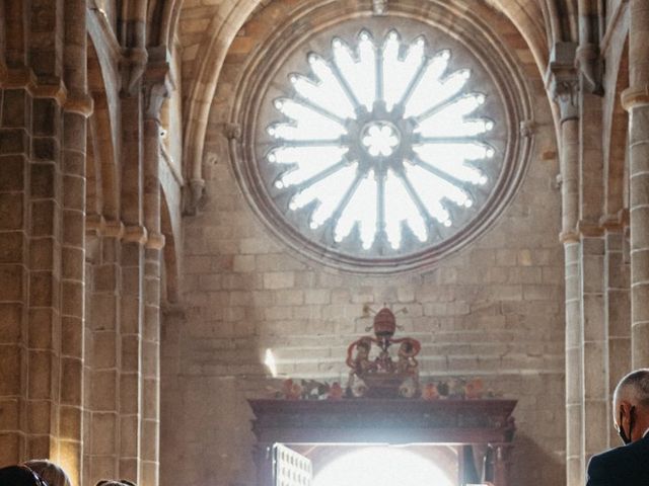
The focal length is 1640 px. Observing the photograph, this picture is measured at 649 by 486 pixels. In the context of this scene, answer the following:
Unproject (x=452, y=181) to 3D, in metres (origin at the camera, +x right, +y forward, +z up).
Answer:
(2.10, 26.84, 1.01)

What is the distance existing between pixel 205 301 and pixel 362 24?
215 inches

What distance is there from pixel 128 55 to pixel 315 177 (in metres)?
5.98

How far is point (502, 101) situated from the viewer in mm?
26844

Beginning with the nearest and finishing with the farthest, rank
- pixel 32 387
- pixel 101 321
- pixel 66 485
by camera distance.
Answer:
1. pixel 66 485
2. pixel 32 387
3. pixel 101 321

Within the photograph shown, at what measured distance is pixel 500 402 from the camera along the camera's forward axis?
2219cm

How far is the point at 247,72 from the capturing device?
27031 millimetres

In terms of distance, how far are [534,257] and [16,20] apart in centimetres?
1152

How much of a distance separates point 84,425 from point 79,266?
4303 millimetres

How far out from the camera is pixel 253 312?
25.9 metres

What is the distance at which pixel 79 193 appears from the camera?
17.0 metres

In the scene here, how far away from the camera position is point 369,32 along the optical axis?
27484 millimetres

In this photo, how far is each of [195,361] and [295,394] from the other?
11.5 feet

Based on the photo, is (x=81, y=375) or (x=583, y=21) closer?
(x=81, y=375)

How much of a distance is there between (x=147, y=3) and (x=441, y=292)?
6.72 m

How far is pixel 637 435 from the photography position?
4742 mm

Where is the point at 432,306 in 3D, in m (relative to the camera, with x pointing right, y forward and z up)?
(1.69, 25.70, -0.99)

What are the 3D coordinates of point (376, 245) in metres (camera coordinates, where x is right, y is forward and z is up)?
(0.85, 26.64, -0.04)

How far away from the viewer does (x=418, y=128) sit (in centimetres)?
2722

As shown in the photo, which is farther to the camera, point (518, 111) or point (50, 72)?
point (518, 111)

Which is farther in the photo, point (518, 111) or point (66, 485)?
point (518, 111)

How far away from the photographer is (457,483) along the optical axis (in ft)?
79.1

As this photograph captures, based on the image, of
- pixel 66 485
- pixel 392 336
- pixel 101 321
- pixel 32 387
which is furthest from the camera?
pixel 392 336
